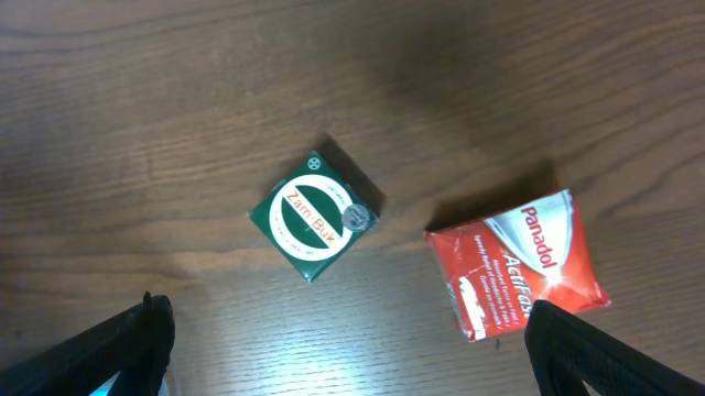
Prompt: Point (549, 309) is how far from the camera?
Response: about 8.9cm

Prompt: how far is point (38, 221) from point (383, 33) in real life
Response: about 31.2cm

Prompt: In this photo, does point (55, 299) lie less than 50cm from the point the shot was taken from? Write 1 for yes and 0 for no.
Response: 1

